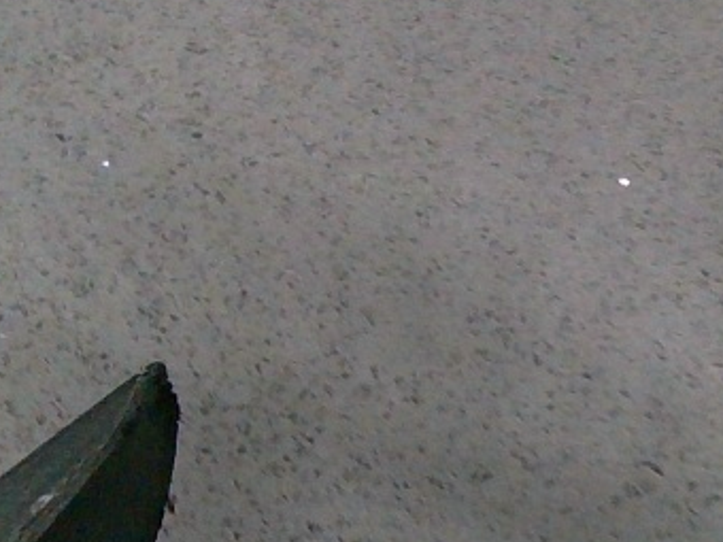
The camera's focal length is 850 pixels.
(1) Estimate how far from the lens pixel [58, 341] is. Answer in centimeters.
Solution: 25.9 cm
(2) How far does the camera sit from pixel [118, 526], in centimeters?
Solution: 8.9 cm
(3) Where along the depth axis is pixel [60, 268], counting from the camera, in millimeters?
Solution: 273 mm
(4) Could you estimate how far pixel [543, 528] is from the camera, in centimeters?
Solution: 22.1 cm
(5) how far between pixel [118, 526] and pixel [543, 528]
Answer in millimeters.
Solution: 156 mm
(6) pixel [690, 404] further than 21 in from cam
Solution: no
